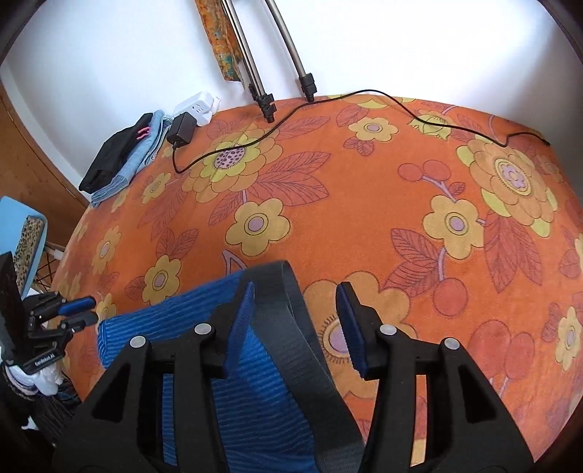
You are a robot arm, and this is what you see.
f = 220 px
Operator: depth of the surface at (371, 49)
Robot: 256 millimetres.
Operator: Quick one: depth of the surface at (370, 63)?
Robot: 279 millimetres.
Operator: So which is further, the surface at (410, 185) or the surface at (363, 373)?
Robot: The surface at (410, 185).
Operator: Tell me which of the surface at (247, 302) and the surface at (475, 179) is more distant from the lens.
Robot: The surface at (475, 179).
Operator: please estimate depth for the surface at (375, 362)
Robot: 63 millimetres.
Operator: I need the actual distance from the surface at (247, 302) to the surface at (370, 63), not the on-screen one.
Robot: 388 millimetres.
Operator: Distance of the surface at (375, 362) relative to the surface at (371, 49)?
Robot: 398 millimetres.
